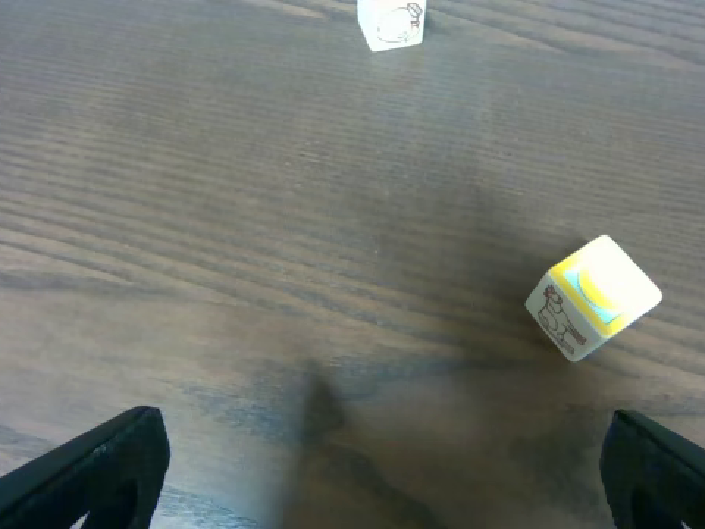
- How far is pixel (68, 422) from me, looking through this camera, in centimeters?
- 17.9 cm
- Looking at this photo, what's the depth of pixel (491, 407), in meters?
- 0.174 m
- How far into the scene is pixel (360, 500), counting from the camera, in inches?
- 6.4 in
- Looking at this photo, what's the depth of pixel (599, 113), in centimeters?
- 23.6 cm
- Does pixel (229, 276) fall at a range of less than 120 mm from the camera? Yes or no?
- No
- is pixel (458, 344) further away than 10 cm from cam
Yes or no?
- Yes
